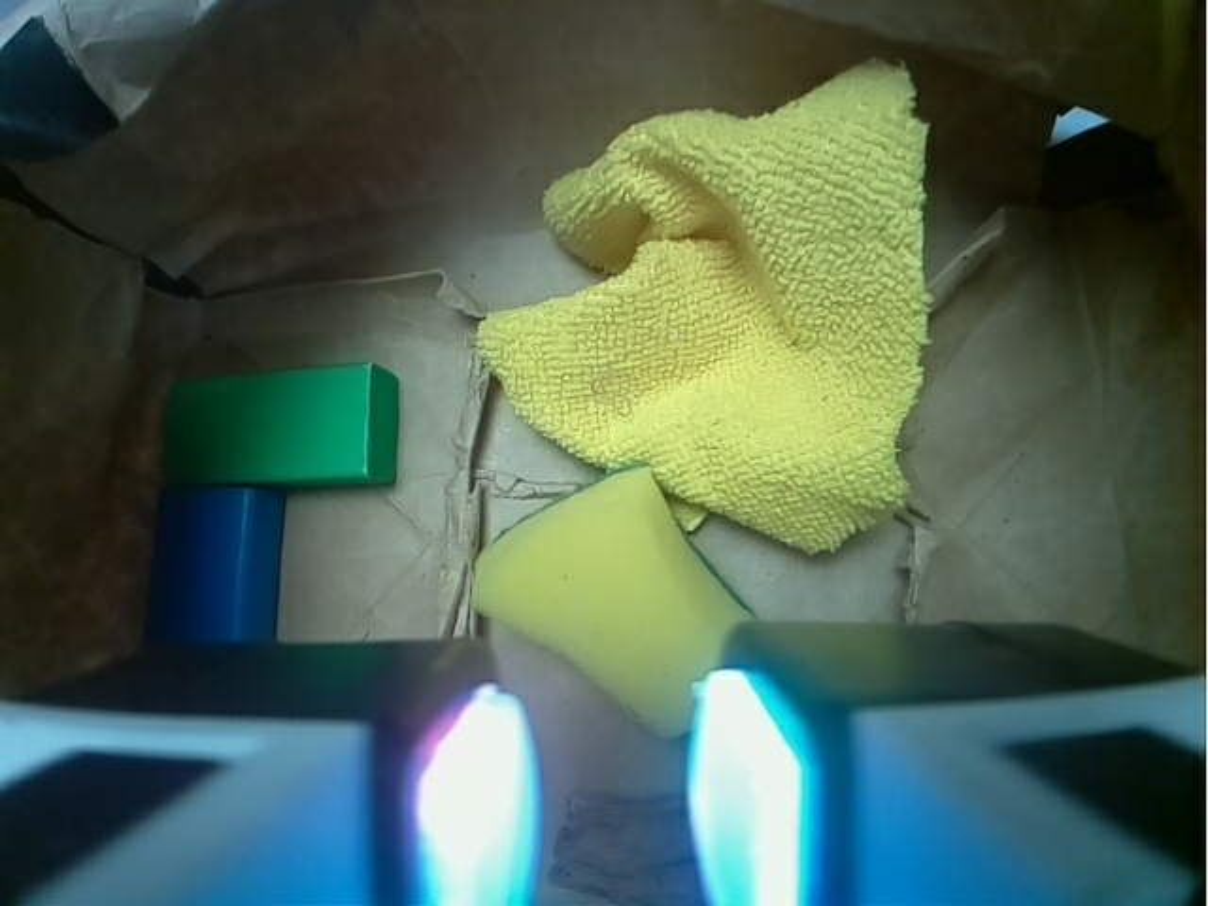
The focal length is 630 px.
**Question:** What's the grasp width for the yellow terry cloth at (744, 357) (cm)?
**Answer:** 8.2 centimeters

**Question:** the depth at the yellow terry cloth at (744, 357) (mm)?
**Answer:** 139 millimeters

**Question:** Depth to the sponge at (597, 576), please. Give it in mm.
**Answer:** 132 millimeters

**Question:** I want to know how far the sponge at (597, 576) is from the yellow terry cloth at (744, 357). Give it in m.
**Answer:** 0.059 meters

